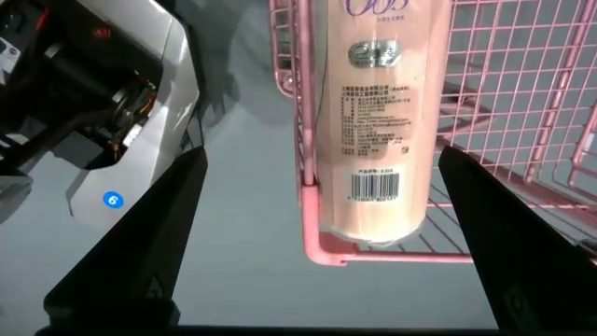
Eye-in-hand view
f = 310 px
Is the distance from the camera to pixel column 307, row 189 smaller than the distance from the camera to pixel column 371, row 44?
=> Nope.
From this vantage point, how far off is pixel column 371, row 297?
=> Around 50.9 in.
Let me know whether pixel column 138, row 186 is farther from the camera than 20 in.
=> Yep.
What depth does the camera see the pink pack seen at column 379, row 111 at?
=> Around 6.8 in.
